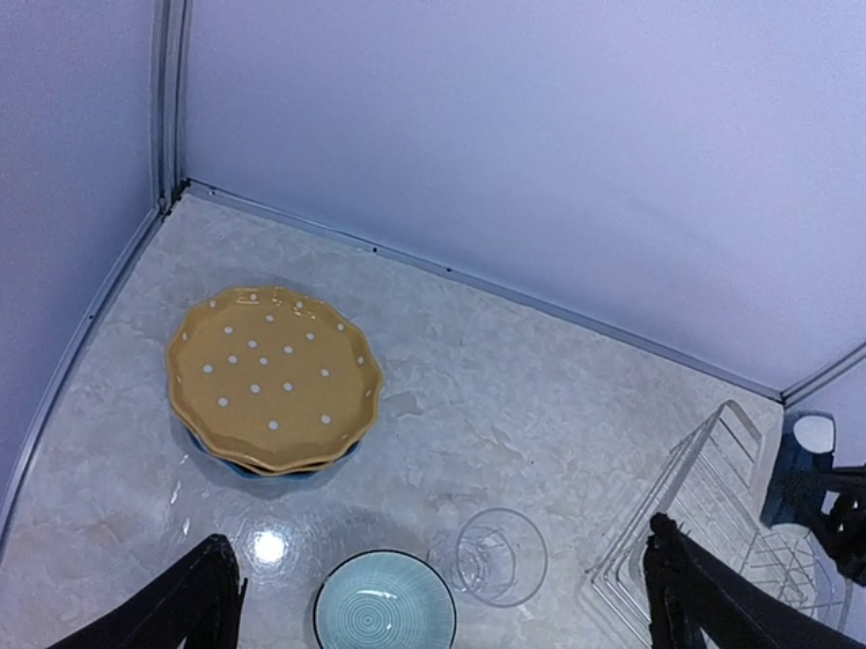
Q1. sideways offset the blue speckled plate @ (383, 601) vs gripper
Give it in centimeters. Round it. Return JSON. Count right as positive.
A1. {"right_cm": -4}

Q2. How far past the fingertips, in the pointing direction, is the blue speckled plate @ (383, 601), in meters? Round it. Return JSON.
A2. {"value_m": 0.15}

